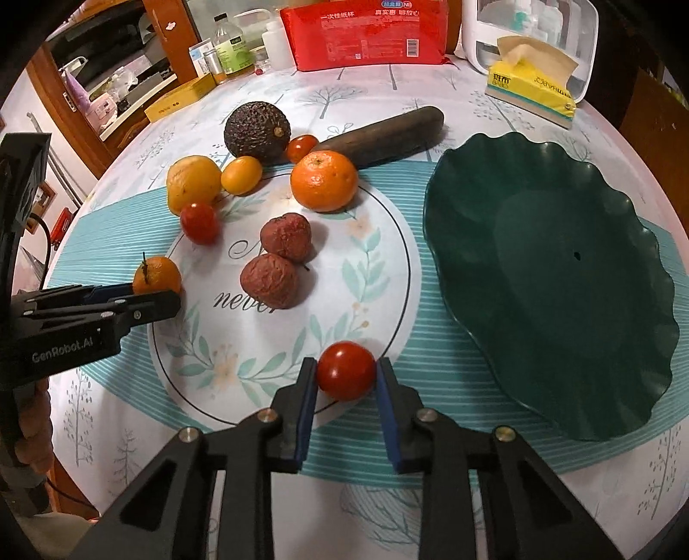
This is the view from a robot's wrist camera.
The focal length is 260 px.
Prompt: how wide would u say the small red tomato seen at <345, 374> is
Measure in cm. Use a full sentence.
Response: The small red tomato seen at <345, 374> measures 2.6 cm across.

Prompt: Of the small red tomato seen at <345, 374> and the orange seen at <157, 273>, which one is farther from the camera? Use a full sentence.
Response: Between the orange seen at <157, 273> and the small red tomato seen at <345, 374>, the one lying at greater depth is the orange.

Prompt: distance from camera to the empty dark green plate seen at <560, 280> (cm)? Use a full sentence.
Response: The range from the camera to the empty dark green plate seen at <560, 280> is 12.6 cm.

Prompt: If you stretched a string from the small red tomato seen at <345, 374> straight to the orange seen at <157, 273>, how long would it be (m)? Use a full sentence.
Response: The straight-line distance between the small red tomato seen at <345, 374> and the orange seen at <157, 273> is 0.138 m.

